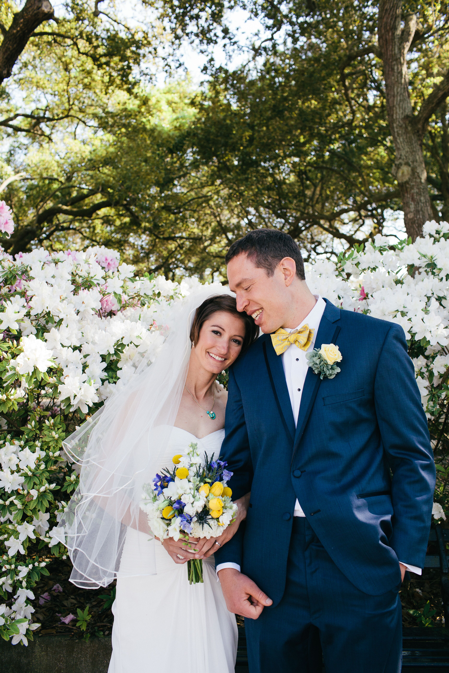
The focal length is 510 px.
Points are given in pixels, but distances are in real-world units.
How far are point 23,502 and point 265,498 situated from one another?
1.37m

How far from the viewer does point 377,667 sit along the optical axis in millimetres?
2004

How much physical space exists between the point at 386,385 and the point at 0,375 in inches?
77.2

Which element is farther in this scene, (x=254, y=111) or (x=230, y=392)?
(x=254, y=111)

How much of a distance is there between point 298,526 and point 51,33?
38.9ft

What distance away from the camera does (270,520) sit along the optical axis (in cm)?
217

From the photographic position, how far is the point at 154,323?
11.8 ft

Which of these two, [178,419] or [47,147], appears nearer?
[178,419]

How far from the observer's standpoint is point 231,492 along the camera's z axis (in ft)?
7.23

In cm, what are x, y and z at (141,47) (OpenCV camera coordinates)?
(-171, -597, 1045)

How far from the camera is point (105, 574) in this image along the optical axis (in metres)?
2.55

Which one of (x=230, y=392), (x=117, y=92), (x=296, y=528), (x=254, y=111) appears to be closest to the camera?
(x=296, y=528)

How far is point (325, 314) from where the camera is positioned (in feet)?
7.80

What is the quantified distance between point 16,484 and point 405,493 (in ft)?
6.42

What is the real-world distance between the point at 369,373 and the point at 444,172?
1268 cm

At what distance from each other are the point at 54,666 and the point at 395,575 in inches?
103

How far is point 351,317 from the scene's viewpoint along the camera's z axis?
234 centimetres

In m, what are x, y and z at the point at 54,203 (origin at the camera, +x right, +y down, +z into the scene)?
(-5.04, -3.93, 14.98)

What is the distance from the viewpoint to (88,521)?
2.59 metres

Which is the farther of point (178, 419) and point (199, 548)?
point (178, 419)

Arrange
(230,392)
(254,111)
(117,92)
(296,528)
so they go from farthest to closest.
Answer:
(117,92) → (254,111) → (230,392) → (296,528)

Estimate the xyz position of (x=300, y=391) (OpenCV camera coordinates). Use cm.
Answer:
(34, 25, 228)

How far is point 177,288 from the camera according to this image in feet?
13.6
